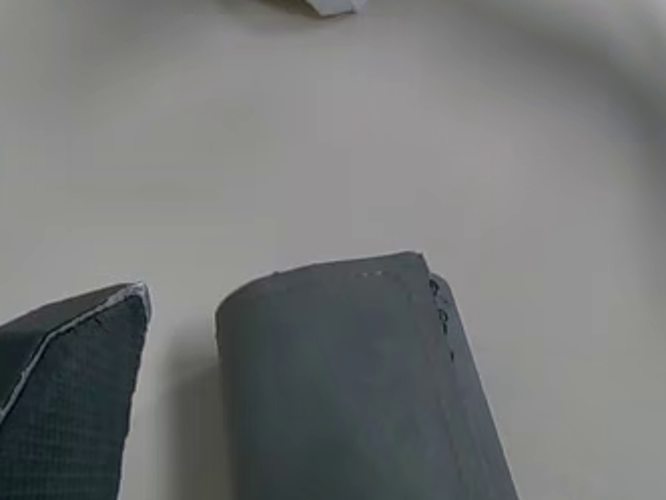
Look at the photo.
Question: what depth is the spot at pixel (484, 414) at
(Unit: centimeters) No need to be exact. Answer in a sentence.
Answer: From the lens, the spot at pixel (484, 414) is about 18 cm away.

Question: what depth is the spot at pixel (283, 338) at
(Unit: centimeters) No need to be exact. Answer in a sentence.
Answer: From the lens, the spot at pixel (283, 338) is about 18 cm away.

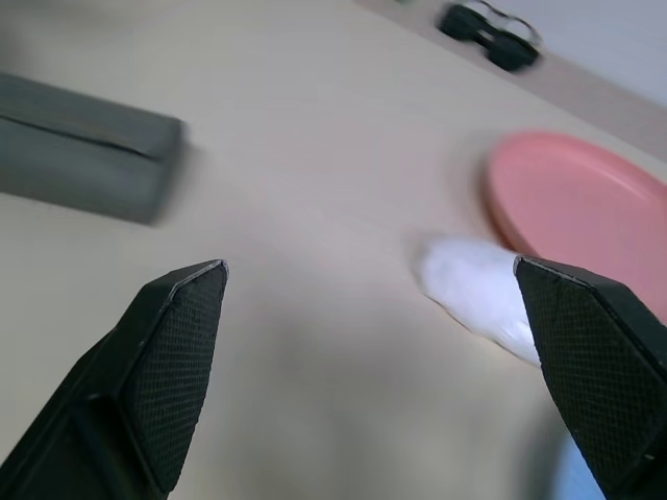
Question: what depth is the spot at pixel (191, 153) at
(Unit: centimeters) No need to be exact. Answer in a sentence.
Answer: From the lens, the spot at pixel (191, 153) is about 25 cm away.

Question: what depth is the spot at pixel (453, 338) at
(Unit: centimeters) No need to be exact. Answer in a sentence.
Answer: From the lens, the spot at pixel (453, 338) is about 21 cm away.

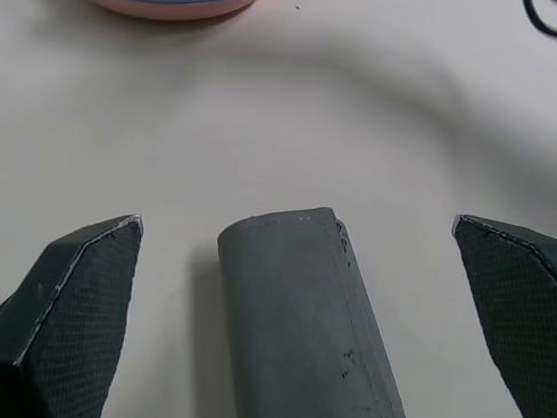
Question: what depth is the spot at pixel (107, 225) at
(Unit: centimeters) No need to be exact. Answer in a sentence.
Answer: From the lens, the spot at pixel (107, 225) is about 9 cm away.

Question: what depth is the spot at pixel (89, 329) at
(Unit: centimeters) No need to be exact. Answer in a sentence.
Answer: From the lens, the spot at pixel (89, 329) is about 7 cm away.

